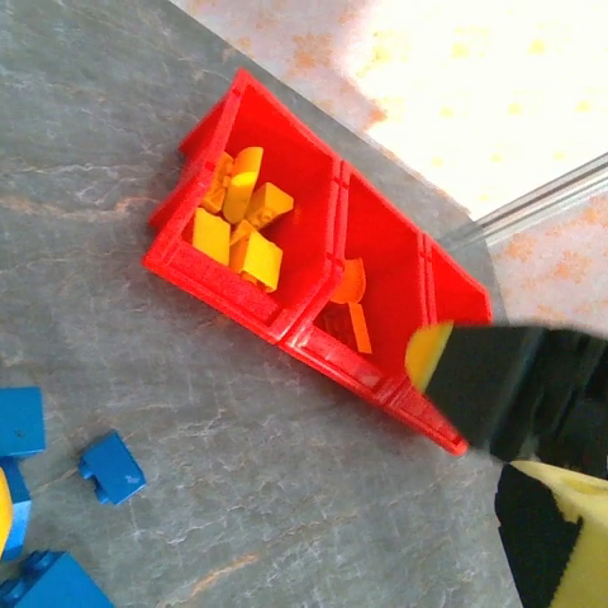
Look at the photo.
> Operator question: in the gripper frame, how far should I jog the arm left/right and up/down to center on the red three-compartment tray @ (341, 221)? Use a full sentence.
In the tool frame, pointing the fingers straight at the red three-compartment tray @ (341, 221) calls for a shift of 7.3 cm right and 4.1 cm down.
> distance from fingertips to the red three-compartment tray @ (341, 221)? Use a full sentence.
From the fingertips, the distance to the red three-compartment tray @ (341, 221) comes to 33.2 cm.
